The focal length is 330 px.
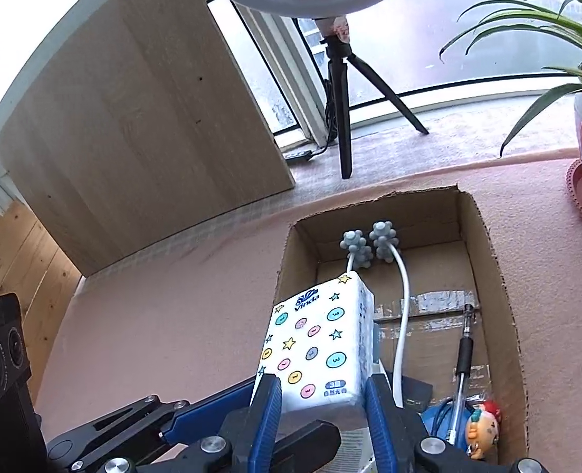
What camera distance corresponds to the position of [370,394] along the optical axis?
0.098 m

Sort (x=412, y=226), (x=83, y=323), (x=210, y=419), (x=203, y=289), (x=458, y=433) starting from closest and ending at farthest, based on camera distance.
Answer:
(x=210, y=419) < (x=458, y=433) < (x=412, y=226) < (x=203, y=289) < (x=83, y=323)

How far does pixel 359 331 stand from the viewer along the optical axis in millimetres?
127

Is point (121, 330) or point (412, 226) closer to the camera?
point (412, 226)

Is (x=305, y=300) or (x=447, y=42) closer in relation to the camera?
(x=305, y=300)

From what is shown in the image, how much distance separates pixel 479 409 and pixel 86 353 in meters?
0.579

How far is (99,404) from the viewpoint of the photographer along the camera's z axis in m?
0.366

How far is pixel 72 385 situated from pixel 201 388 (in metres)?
0.327

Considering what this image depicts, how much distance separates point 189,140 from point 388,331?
0.379m

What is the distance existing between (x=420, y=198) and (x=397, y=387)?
0.531ft

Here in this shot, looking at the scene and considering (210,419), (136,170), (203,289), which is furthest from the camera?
(136,170)

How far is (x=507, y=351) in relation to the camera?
0.530 ft

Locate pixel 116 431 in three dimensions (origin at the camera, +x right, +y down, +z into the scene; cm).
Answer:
(-8.6, 8.6, 11.7)

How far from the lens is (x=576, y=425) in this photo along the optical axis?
133 mm

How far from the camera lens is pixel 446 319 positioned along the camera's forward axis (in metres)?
0.239

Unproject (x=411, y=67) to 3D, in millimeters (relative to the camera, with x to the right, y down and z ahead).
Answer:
(192, -298, 474)

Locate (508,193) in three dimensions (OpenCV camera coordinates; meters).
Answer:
(0.237, -0.059, 0.302)

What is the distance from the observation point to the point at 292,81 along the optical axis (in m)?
0.460

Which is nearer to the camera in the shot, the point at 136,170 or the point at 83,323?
the point at 136,170

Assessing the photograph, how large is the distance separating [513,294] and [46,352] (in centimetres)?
81.7

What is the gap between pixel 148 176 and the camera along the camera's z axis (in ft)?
1.628

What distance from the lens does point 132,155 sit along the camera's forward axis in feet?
1.556

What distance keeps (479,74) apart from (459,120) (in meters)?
0.126
